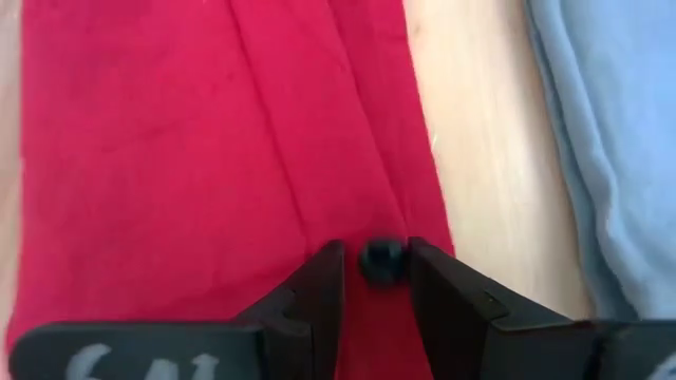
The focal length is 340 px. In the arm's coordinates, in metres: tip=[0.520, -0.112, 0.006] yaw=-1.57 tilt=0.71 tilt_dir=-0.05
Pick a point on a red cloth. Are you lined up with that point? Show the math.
Red cloth: at (212, 138)
Spot straight below the gripper: (373, 252)
Error right in the image ≈ -0.054 m
Error up in the image ≈ 0.038 m
Image right, in the arm's axes = (cos(yaw), sin(yaw)) = (cos(-1.57), sin(-1.57)) = (0.001, -1.000)
Image up, in the arm's axes = (-sin(yaw), cos(yaw)) = (1.000, 0.001)
Move = error right × image right + error up × image up = -0.054 × (0.001, -1.000) + 0.038 × (1.000, 0.001) = (0.038, 0.054) m
Target = tip + move = (0.520, -0.112) + (0.038, 0.054) = (0.558, -0.058) m
Distance to move = √(0.038² + 0.054²) = 0.066 m
Lined up (within 0.02 m)? 0.066 ≥ 0.02, so no
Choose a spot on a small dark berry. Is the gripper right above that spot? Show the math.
Small dark berry: at (382, 259)
Spot straight below the gripper: (373, 252)
Error right in the image ≈ 0.003 m
Error up in the image ≈ -0.002 m
Image right, in the arm's axes = (cos(yaw), sin(yaw)) = (cos(-1.57), sin(-1.57)) = (0.001, -1.000)
Image up, in the arm's axes = (-sin(yaw), cos(yaw)) = (1.000, 0.001)
Move = error right × image right + error up × image up = 0.003 × (0.001, -1.000) + (-0.002) × (1.000, 0.001) = (-0.002, -0.003) m
Target = tip + move = (0.520, -0.112) + (-0.002, -0.003) = (0.518, -0.115) m
Distance to move = √((-0.002)² + (-0.003)²) = 0.004 m
Lined up (within 0.02 m)? 0.004 < 0.02, so yes
